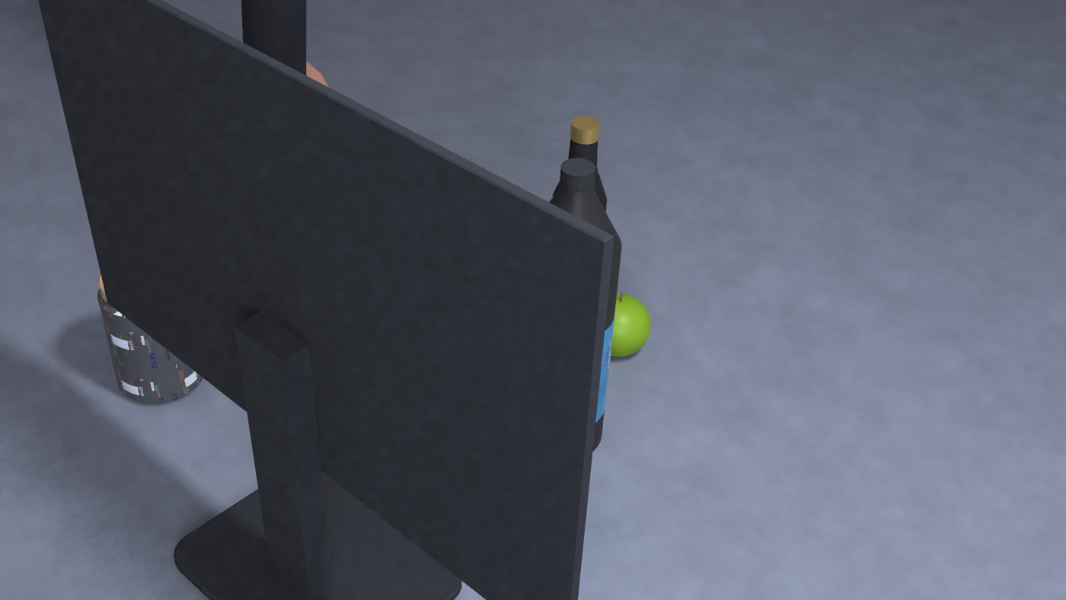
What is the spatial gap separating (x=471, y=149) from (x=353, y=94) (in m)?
0.234

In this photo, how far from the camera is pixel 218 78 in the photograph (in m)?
0.774

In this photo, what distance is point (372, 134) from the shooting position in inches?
26.89

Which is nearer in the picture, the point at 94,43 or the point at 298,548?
the point at 94,43

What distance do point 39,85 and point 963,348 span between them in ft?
4.361

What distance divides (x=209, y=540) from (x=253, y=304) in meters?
0.278

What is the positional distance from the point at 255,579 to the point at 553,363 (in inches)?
18.91

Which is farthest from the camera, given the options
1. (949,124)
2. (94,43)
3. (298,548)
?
(949,124)

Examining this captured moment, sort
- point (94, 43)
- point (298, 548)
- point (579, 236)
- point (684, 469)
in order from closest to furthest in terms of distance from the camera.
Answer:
point (579, 236)
point (94, 43)
point (298, 548)
point (684, 469)

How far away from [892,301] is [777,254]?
5.93 inches

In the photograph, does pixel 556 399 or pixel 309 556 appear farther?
pixel 309 556

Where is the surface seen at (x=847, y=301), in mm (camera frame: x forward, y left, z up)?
(1384, -371, -1)

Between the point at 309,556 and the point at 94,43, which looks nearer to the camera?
the point at 94,43

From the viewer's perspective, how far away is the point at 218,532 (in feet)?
3.457

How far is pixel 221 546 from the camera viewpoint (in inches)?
41.00

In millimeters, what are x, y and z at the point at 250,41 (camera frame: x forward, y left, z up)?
(1252, 302, 276)

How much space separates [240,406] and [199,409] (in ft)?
0.759

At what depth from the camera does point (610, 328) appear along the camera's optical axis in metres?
1.082

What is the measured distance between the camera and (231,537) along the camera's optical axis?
1.050 metres

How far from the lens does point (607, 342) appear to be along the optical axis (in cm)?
108.9

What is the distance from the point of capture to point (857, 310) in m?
1.371

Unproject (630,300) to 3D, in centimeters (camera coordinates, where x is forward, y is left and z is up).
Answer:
(126.3, -10.5, 0.0)

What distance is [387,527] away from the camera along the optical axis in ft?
3.499
